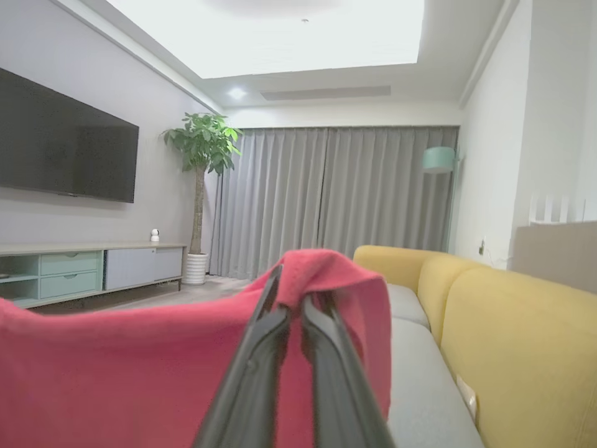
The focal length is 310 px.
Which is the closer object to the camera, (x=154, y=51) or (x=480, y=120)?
(x=480, y=120)

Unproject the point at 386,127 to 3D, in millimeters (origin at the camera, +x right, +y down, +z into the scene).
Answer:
(1043, -1142, 3756)

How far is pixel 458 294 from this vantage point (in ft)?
4.25

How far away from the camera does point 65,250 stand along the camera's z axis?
1.99 metres

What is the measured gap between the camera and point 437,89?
337.1 centimetres

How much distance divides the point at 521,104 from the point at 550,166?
1.240 ft

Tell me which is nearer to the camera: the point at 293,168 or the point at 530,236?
the point at 530,236

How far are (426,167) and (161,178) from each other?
2739mm

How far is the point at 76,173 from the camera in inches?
89.93

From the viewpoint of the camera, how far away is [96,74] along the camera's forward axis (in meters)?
2.48

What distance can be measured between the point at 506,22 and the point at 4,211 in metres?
3.52

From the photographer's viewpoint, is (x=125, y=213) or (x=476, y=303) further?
(x=125, y=213)

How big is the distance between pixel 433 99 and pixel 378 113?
607 millimetres

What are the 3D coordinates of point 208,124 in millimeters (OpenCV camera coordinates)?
(-1017, -1115, 3515)

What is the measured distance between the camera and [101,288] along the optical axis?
7.433 feet

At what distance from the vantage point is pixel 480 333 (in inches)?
35.72

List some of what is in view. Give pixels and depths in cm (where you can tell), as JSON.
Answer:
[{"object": "TV", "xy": [53, 137], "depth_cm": 211.2}, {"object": "red cloth", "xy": [81, 367]}, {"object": "low cabinet", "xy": [75, 268], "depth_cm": 206.2}, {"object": "potted plant", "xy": [202, 143], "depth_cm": 338.1}]

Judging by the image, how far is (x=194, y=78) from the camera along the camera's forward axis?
3534 mm
